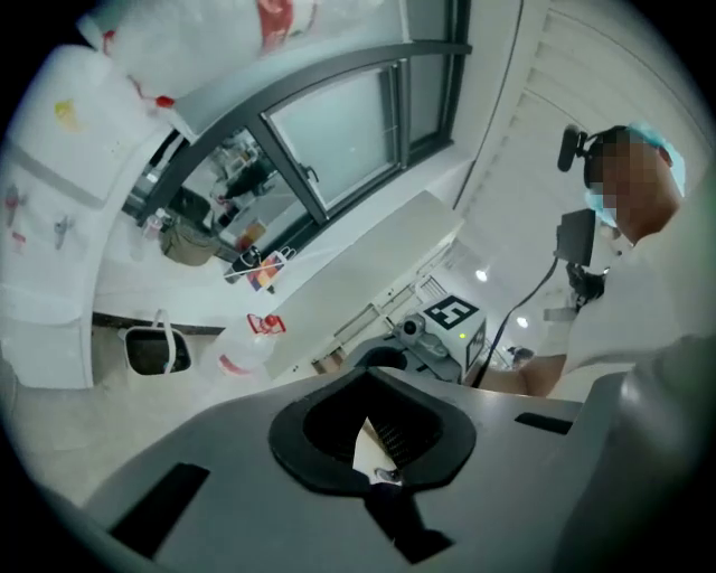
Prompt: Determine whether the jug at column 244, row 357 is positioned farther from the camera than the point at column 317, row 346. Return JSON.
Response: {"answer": false}

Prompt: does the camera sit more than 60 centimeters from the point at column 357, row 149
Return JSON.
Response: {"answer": true}

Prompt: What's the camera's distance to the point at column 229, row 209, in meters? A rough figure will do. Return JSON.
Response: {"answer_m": 0.88}

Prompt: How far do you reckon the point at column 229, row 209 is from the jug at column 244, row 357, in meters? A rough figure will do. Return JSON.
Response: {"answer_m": 0.91}

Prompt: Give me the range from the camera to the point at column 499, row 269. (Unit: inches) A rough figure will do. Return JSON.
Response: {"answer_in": 81}

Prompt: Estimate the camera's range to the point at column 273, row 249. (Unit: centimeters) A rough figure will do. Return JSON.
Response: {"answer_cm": 126}

